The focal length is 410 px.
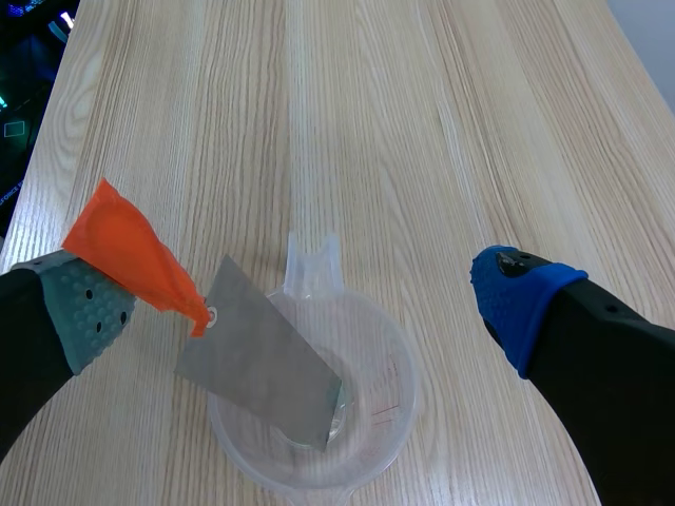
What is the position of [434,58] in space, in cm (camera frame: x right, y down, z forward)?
(9.3, -19.8, 42.2)

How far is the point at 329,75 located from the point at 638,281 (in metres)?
0.323

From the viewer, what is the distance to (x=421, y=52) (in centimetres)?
42.5

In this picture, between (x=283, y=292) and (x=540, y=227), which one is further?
(x=540, y=227)

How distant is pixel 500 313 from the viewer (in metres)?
0.100

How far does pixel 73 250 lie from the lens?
0.293 feet

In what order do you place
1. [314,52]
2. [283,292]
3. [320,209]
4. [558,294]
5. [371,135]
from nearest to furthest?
[558,294], [283,292], [320,209], [371,135], [314,52]

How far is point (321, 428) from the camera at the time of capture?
237 millimetres

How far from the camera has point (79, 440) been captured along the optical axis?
23.7 cm

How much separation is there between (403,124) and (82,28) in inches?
12.50

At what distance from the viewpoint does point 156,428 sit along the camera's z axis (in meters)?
0.244

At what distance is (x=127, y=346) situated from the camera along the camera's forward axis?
263mm

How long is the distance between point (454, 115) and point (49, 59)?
1.012m

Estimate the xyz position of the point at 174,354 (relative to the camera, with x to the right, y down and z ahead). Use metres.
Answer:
(-0.109, 0.067, 0.264)

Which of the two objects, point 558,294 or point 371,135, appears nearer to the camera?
point 558,294

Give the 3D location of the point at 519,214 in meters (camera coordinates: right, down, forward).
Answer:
(0.147, -0.030, 0.343)

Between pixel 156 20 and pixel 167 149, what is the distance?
16.6 cm

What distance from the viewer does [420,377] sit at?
0.273 m

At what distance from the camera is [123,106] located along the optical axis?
1.153ft

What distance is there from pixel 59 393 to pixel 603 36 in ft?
2.034

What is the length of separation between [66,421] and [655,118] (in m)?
0.562

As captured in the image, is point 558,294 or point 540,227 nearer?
point 558,294

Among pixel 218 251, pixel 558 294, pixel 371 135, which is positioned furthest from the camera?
pixel 371 135
